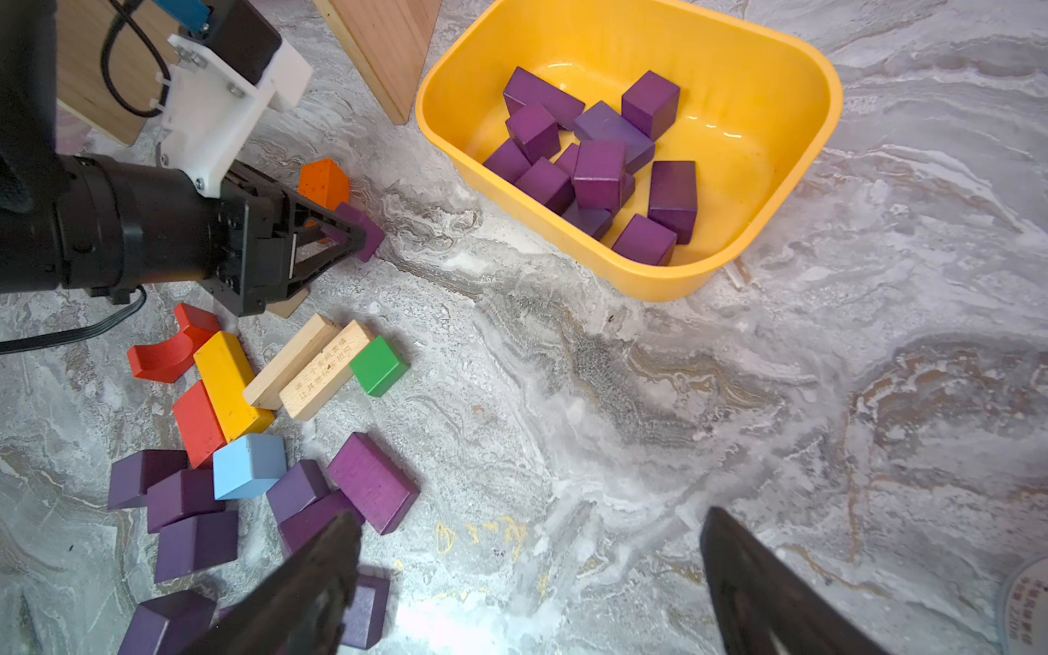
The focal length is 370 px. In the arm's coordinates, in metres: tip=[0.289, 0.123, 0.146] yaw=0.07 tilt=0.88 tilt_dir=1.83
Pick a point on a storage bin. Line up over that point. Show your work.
Storage bin: pixel (781, 85)
Going straight down, the gripper lands at: (574, 506)
Error right in the picture ≈ 0.140 m
Error up in the picture ≈ 0.221 m
Picture right, in the arm's axes = (cos(yaw), sin(yaw)) = (cos(0.07), sin(0.07)) = (0.998, 0.070)
Picture up, in the arm's axes = (-sin(yaw), cos(yaw)) = (-0.070, 0.998)
Move = error right × picture right + error up × picture up = 0.140 × (0.998, 0.070) + 0.221 × (-0.070, 0.998) = (0.124, 0.230) m
Goal = tip + move = (0.289, 0.123) + (0.124, 0.230) = (0.413, 0.353) m
Length of the move = √(0.124² + 0.230²) = 0.261 m
Lined up already (within 0.02 m)? 0.261 ≥ 0.02, so no
